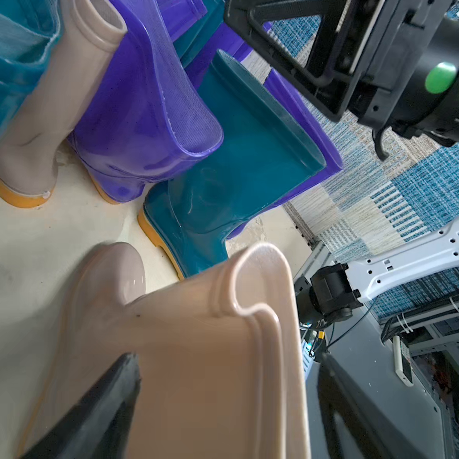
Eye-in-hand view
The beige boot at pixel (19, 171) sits 336 mm from the gripper's fingertips.
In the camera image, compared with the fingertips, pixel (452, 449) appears lower.
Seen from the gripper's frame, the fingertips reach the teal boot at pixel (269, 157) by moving 45 mm right, 15 mm up and 231 mm forward.
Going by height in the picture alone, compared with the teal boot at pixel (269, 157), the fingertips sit lower.
